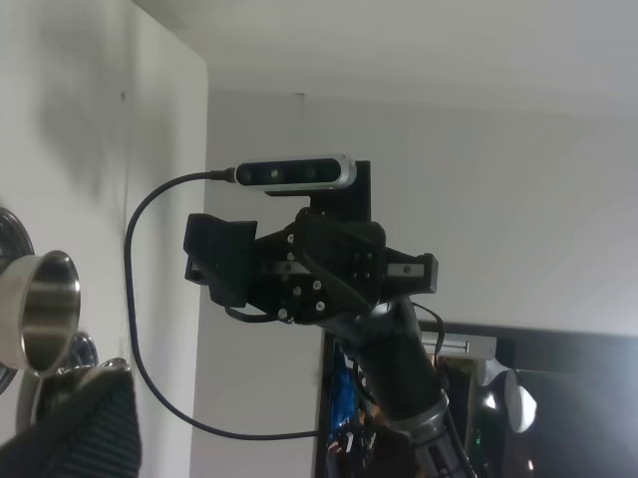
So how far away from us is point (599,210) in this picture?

92.2 cm.

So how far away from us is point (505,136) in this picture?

90.8 cm.

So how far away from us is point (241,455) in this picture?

90.7 cm.

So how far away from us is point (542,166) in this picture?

91.4 cm.

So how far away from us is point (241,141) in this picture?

89.6 cm.

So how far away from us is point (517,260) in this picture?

92.8 cm.

